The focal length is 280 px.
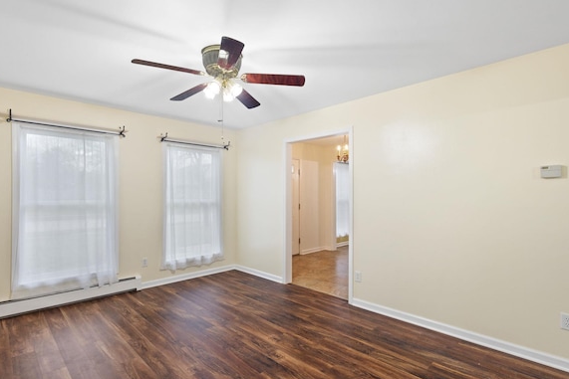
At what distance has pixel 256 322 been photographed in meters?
3.01

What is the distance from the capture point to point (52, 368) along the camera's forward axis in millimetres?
2162

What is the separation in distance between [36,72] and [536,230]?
4.73m

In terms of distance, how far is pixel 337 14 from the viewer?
187 centimetres

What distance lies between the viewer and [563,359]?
7.44 ft

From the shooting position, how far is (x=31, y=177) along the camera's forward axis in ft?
10.4

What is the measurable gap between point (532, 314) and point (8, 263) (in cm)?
518

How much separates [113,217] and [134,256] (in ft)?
2.15

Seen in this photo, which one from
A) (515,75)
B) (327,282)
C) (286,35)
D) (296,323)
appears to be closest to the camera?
(286,35)

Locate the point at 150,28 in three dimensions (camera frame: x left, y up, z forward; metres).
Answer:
(0.96, 1.16, 1.99)

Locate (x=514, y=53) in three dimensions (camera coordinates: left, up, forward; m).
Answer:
(-1.91, 1.13, 2.41)

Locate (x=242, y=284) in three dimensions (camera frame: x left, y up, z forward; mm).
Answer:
(641, -1452, 4279)

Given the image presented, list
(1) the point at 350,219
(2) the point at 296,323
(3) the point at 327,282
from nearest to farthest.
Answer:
(2) the point at 296,323, (1) the point at 350,219, (3) the point at 327,282

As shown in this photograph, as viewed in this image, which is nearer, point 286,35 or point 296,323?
point 286,35

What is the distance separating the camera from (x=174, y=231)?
14.3 feet

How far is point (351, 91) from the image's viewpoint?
3.27 metres

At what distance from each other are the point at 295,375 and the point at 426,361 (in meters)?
1.09

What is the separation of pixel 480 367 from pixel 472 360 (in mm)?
94

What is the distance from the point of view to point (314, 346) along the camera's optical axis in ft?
8.37

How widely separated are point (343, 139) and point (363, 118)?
3.16 m

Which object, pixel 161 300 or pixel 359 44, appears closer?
pixel 359 44

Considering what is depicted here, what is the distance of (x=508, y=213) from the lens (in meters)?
2.53
